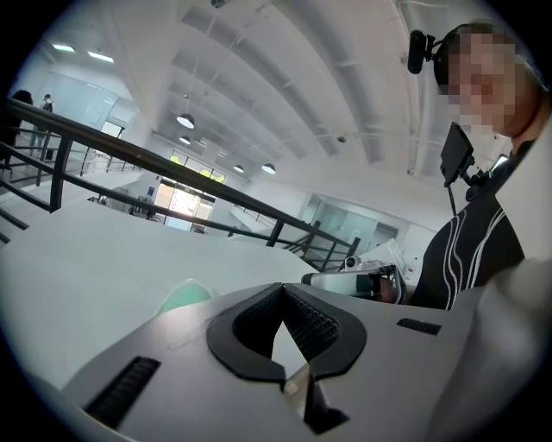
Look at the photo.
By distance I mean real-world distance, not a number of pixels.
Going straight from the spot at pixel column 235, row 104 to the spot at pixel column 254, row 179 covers 4.79 m.
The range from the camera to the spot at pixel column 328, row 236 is 1.96 m.
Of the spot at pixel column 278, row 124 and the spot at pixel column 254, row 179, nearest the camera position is the spot at pixel column 278, row 124.
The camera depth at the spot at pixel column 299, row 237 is 4.57 m.
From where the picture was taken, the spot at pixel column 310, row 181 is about 5.31 m away.
